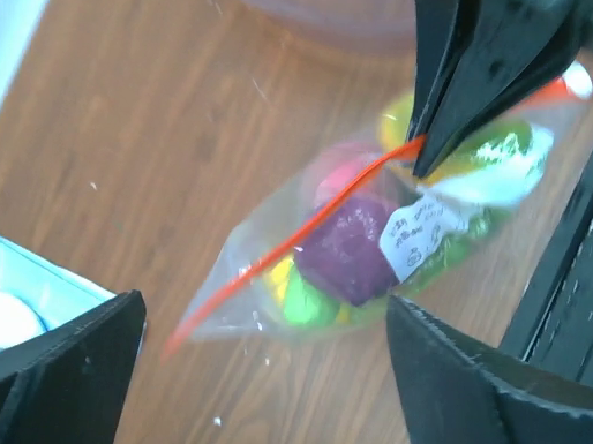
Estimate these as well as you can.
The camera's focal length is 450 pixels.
(1) which of the spot at x=392, y=423 and the spot at x=450, y=138 does the camera see from farther away
a. the spot at x=392, y=423
b. the spot at x=450, y=138
Solution: a
(2) For this image, determine the depth of the spot at x=511, y=67.
a. 9.7 centimeters
b. 14.7 centimeters
Solution: b
(3) Which is nearer in depth, the spot at x=480, y=269 or the spot at x=363, y=207?
a. the spot at x=480, y=269
b. the spot at x=363, y=207
Solution: b
